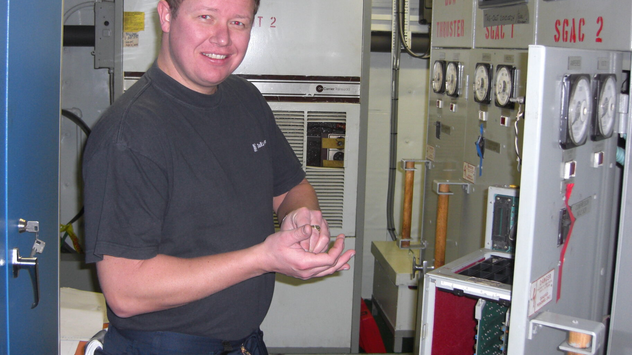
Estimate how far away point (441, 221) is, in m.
2.457
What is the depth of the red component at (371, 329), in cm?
410.0
